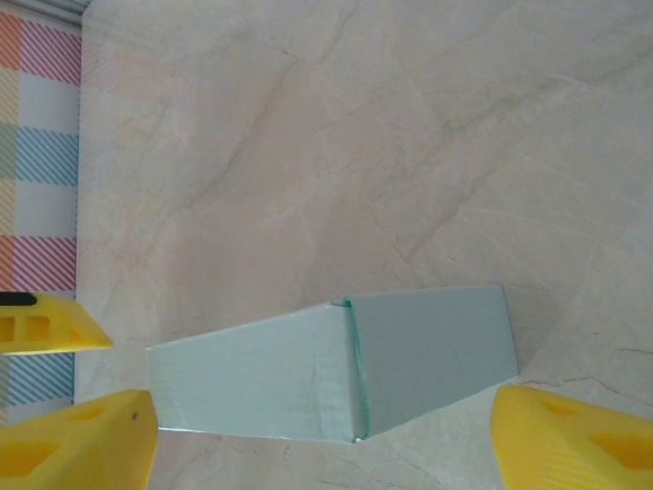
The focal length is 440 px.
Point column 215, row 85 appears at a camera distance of 38.8 centimeters.
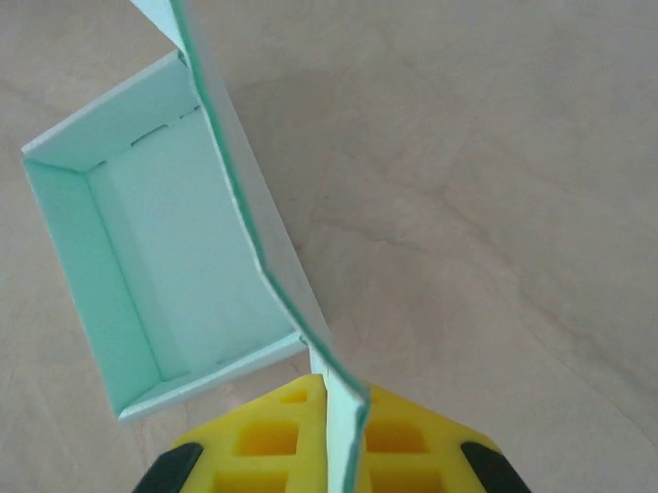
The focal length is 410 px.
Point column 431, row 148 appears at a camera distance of 21.4 centimeters.
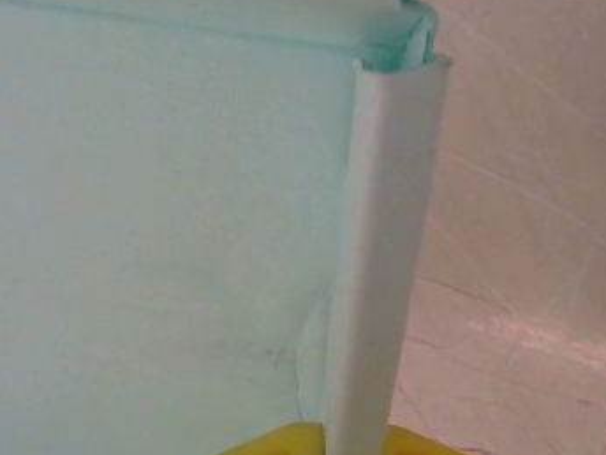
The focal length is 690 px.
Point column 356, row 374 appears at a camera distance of 6.4 centimeters.
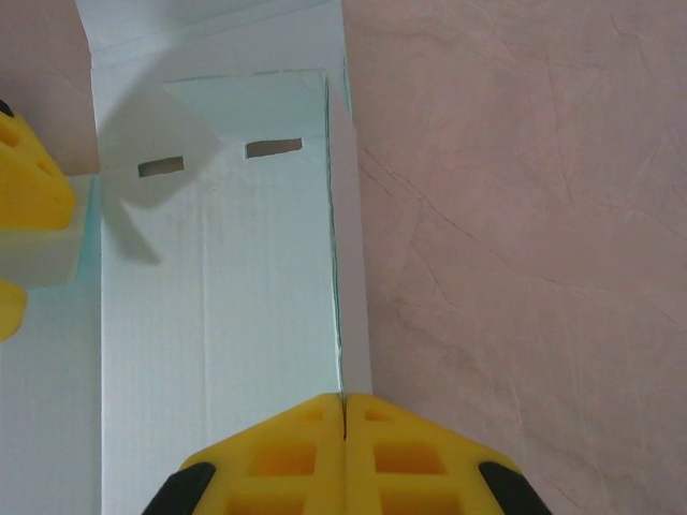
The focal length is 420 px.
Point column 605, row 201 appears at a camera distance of 16.1 centimeters.
